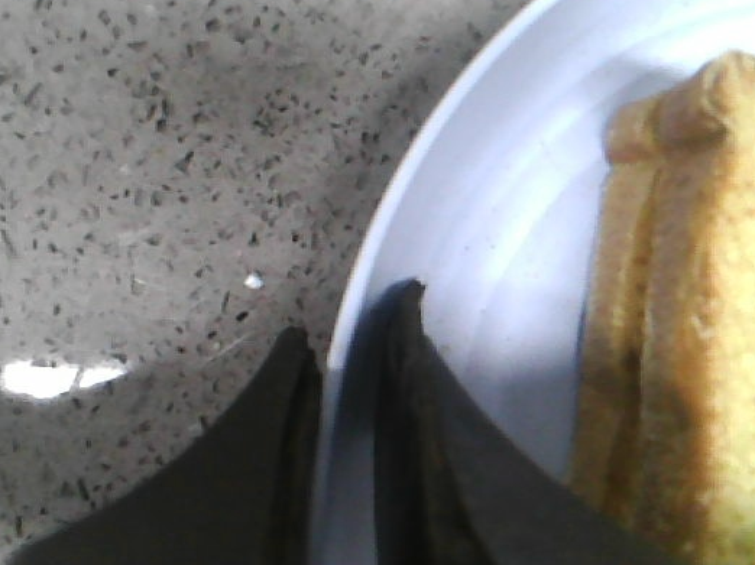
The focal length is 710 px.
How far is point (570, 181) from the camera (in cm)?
14.8
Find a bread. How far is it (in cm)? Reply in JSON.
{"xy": [697, 442], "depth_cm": 11.7}
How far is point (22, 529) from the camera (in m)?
0.13
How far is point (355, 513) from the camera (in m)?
0.12
